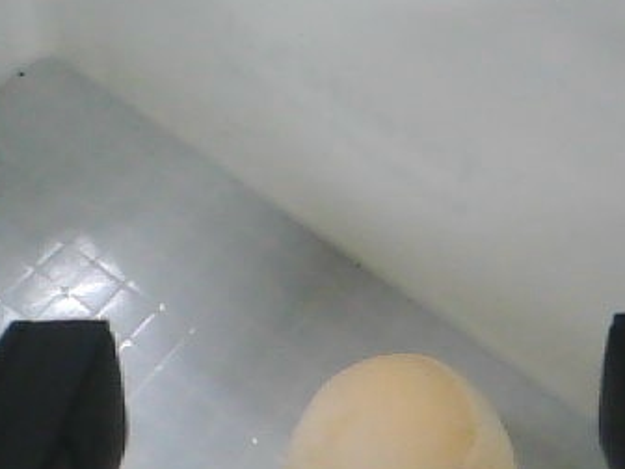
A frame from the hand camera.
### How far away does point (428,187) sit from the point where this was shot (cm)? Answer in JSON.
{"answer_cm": 33.7}

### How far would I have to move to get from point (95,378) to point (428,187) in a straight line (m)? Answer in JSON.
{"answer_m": 0.246}

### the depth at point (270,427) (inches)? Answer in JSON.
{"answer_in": 14.3}

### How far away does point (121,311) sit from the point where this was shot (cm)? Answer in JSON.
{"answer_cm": 38.7}

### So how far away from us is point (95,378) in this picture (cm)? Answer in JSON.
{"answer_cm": 10.2}

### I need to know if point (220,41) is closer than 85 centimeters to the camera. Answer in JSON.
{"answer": true}

